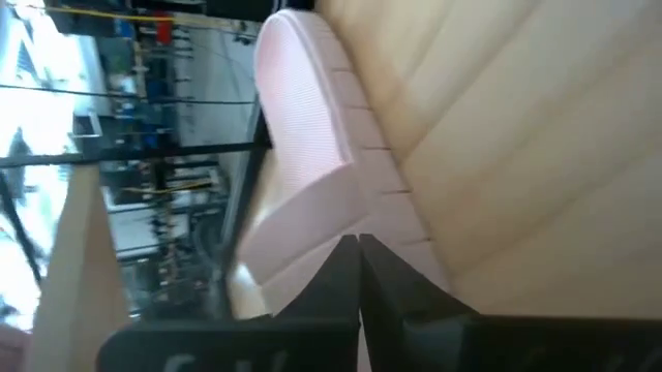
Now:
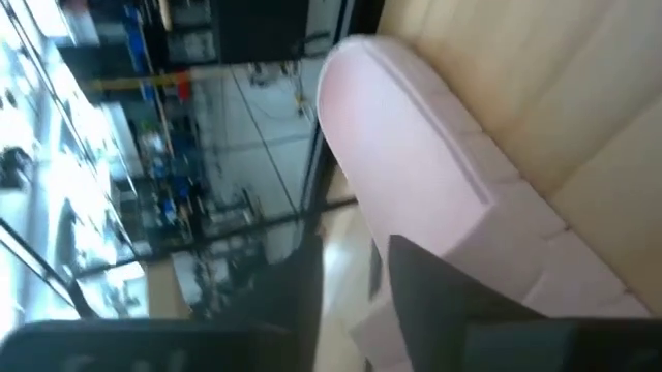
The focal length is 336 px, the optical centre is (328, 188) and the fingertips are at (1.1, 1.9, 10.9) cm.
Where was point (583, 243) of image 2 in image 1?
[410, 203]
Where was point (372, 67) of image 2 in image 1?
[295, 39]
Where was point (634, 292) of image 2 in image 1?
[433, 241]
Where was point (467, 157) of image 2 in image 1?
[343, 125]
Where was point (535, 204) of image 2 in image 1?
[386, 168]
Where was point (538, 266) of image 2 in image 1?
[365, 211]
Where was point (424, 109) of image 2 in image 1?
[323, 81]
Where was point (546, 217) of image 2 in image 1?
[390, 179]
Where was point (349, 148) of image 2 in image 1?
[274, 107]
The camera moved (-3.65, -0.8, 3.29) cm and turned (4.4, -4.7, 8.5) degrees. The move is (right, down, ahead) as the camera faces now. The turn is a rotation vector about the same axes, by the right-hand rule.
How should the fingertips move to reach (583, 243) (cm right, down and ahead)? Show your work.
In image 1: (410, 203)
Lens distortion: small
Without the rotation = (410, 203) rotated by (-4.4, 4.7, -8.5) degrees = (444, 215)
Shift in x = 444 - 583 = -139 px
Pixels from centre = 444 - 328 = 116 px
Depth = (focal length × move right - pixels from centre × move ahead) / shift = (336 × (-3.65) - 116 × 3.29) / (-139) = (-1226.4 - 381.64) / (-139) = -1608.04 / (-139) = 11.6 cm
Right of the camera = (x - centre x) × depth / focal length = (583 - 328) × 11.6 / 336 = 8.8 cm
Down from the camera = (y - centre y) × depth / focal length = (243 - 188) × 11.6 / 336 = 1.9 cm
From the fingertips = (right, down, depth) - fingertips = (8.8, 1.9, 11.6) - (1.1, 1.9, 10.9) = (7.7, 0.0, 0.7) cm
Would closing now pinch that exact spot? no
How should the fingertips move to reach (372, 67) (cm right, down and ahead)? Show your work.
In image 1: (295, 39)
Lens distortion: small
Without the rotation = (295, 39) rotated by (-4.4, 4.7, -8.5) degrees = (304, 74)
Shift in x = 304 - 372 = -68 px
Pixels from centre = 304 - 328 = -24 px
Depth = (focal length × move right - pixels from centre × move ahead) / shift = (336 × (-3.65) - (-24) × 3.29) / (-68) = (-1226.4 - (-78.96)) / (-68) = -1147.44 / (-68) = 16.9 cm
Right of the camera = (x - centre x) × depth / focal length = (372 - 328) × 16.9 / 336 = 2.2 cm
Down from the camera = (y - centre y) × depth / focal length = (67 - 188) × 16.9 / 336 = -6.1 cm
From the fingertips = (right, down, depth) - fingertips = (2.2, -6.1, 16.9) - (1.1, 1.9, 10.9) = (1.1, -8.0, 6.0) cm
Would closing now pinch that exact spot? no
